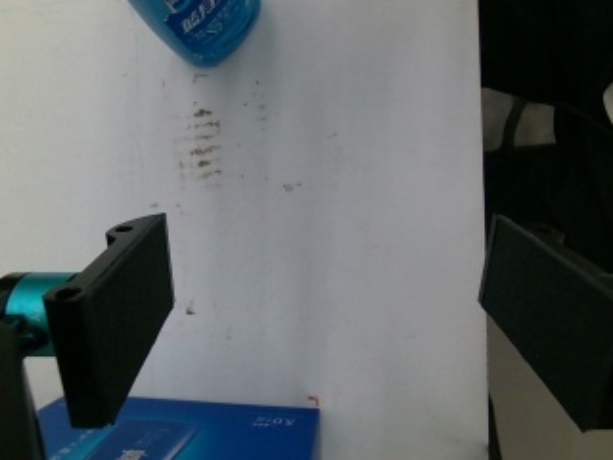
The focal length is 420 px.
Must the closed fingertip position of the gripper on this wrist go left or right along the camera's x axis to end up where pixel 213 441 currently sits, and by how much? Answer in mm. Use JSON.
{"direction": "left", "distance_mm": 75}

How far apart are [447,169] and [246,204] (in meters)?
0.173

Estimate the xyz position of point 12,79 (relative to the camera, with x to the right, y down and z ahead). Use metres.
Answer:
(-0.287, -0.147, 0.393)

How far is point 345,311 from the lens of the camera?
0.360 metres

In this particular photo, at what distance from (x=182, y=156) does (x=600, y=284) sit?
350mm

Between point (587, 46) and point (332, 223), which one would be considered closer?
point (332, 223)

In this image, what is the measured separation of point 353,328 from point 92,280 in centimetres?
30.7

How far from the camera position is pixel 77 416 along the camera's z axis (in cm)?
7.3

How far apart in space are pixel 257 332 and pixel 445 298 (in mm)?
164

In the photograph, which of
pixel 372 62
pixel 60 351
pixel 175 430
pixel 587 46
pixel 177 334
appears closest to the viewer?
pixel 60 351

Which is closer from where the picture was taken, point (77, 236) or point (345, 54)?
point (345, 54)

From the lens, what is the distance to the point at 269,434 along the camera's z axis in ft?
1.050

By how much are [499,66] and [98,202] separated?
1.464 ft

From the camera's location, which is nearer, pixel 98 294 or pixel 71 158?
pixel 98 294

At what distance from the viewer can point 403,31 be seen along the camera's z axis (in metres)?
0.347

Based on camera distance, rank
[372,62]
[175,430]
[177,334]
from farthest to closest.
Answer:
[177,334], [372,62], [175,430]

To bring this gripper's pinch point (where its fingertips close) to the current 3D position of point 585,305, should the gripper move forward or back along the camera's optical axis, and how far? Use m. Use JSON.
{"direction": "back", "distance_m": 0.038}

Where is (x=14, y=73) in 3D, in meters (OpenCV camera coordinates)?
(-0.285, -0.152, 0.392)

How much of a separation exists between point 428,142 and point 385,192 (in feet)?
0.174

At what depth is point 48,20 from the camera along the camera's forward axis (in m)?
0.386

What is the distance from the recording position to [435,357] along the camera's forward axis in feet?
1.155

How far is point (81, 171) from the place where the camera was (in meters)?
0.386

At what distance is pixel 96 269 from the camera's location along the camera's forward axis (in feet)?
0.255

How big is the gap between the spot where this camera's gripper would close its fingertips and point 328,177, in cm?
25.0

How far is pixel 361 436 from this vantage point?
0.361 m

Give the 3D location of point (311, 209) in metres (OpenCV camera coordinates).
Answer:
(0.004, -0.017, 0.361)

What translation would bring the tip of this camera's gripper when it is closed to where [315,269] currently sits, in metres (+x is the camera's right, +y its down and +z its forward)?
(0.002, 0.026, 0.248)
